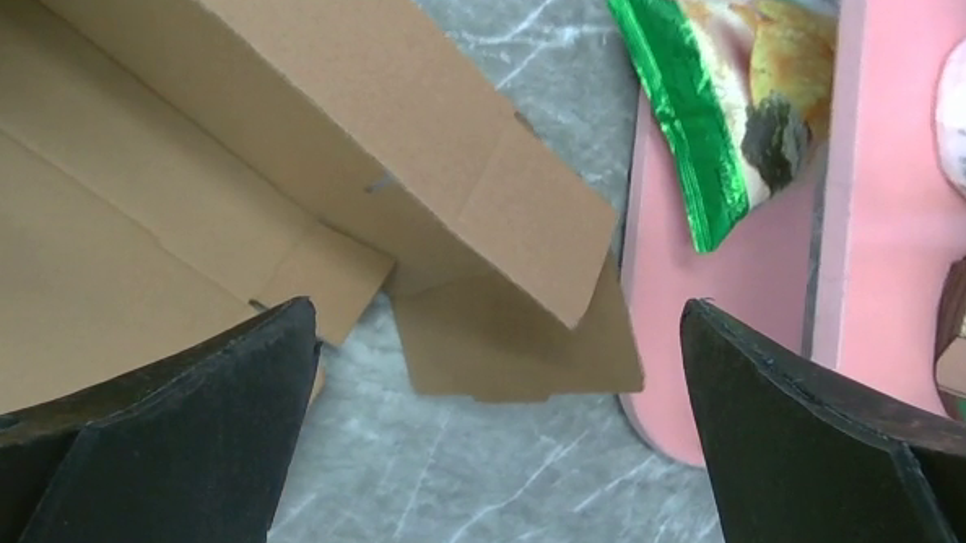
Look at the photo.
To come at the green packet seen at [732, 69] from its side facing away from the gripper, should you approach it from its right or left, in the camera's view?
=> right
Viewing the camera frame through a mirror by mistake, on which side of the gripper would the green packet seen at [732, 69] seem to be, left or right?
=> left
